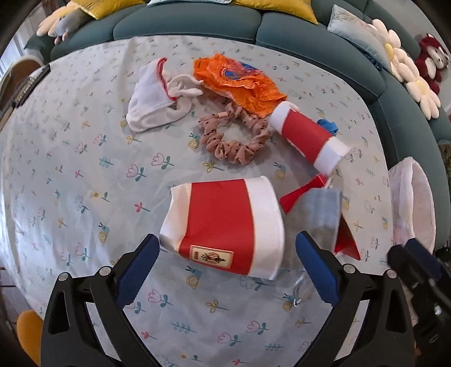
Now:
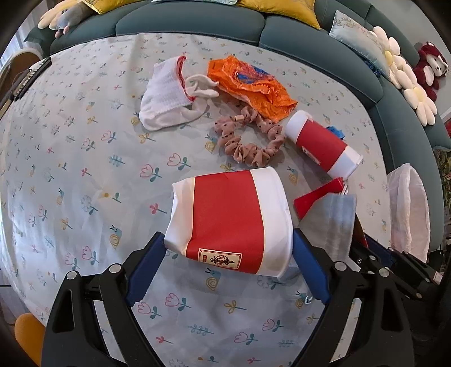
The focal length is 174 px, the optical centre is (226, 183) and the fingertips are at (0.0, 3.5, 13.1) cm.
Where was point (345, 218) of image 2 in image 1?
[328, 214]
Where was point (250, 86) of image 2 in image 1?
[234, 82]
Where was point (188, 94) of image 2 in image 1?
[170, 94]
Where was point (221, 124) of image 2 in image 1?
[204, 122]
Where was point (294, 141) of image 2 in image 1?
[281, 135]
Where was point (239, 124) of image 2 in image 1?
[223, 121]
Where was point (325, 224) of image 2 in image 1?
[307, 222]
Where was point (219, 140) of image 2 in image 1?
[201, 137]
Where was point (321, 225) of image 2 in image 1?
[302, 222]
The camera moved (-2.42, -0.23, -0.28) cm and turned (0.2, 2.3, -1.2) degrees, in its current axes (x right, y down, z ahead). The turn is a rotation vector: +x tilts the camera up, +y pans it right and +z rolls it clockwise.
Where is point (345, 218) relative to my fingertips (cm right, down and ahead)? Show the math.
Match in image 1: (328, 214)
Lens distortion: too large to triangulate
Estimated depth ~ 11.7 cm
Right of the camera ~ 9.8 cm
Down from the camera ~ 2.9 cm
Offset = (right, down, depth) - fingertips = (9.8, 2.9, 11.7) - (0.0, 3.5, 13.1) = (9.8, -0.6, -1.4) cm
Between the fingers? no
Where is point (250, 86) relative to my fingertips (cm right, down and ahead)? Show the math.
Match in image 1: (234, 82)
Lens distortion: too large to triangulate
Estimated depth ~ 18.2 cm
Right of the camera ~ 2.9 cm
Down from the camera ~ -11.5 cm
Offset = (right, down, depth) - fingertips = (2.9, -11.5, 18.2) - (0.0, 3.5, 13.1) = (2.9, -15.0, 5.1) cm
Between the fingers? no
